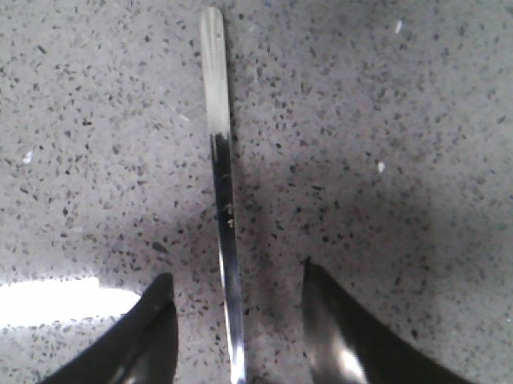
The distance separating the slim shiny metal handle from the fingertips is 4 in.
